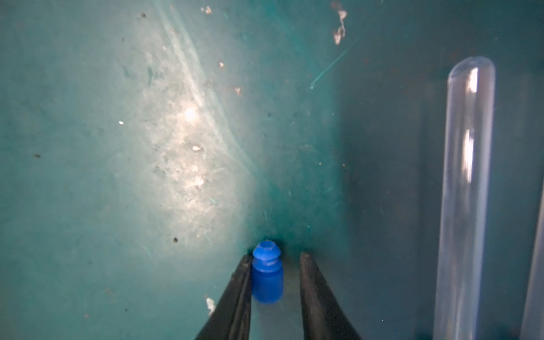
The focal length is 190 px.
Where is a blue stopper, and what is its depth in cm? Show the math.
Position in the image: (267, 267)
Edges: (252, 272), (283, 272)
Size in pixels = 283 − 252 = 31 px
Actual size ≈ 1.4 cm
Depth = focal length × actual size ÷ size in pixels = 190 × 1.4 ÷ 31 = 8.6 cm
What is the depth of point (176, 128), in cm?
8.6
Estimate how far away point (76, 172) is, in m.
0.089
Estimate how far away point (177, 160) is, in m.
0.088
